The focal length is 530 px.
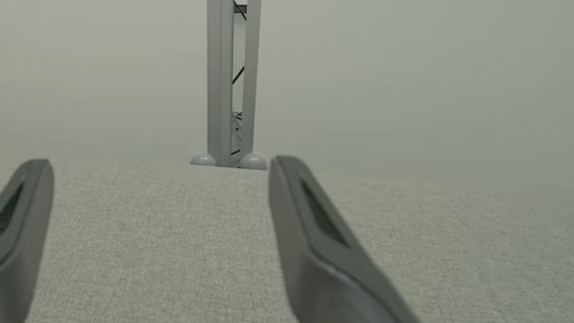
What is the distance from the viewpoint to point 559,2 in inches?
27.99

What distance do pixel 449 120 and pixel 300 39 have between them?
8.90 inches

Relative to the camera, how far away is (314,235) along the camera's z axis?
0.292 feet

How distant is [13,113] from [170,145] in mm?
247

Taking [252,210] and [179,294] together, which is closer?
[179,294]

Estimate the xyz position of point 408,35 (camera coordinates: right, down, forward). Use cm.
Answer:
(14.9, -16.1, 72.5)

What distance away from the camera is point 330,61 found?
0.738 m

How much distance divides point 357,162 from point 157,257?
19.84 inches

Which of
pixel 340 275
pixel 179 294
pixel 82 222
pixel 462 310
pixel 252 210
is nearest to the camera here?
pixel 340 275

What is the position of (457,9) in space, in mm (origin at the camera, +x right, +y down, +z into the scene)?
(203, -188, 711)

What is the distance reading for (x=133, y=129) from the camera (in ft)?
2.503

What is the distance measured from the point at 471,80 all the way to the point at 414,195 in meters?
0.337

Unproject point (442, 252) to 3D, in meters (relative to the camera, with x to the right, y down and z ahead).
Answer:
(0.098, 0.059, 0.390)

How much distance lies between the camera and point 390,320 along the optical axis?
7.7cm

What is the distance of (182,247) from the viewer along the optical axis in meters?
0.353

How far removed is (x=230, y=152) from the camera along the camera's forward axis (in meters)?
0.798

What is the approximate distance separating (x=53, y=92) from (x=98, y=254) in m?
0.480

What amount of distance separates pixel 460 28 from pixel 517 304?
45.5cm

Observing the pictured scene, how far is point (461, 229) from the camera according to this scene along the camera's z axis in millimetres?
423

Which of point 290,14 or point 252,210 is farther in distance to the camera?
point 290,14

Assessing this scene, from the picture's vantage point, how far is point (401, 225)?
16.46 inches

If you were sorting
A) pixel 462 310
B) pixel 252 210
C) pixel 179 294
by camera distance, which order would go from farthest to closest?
pixel 252 210, pixel 462 310, pixel 179 294

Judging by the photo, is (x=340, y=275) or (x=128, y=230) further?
(x=128, y=230)
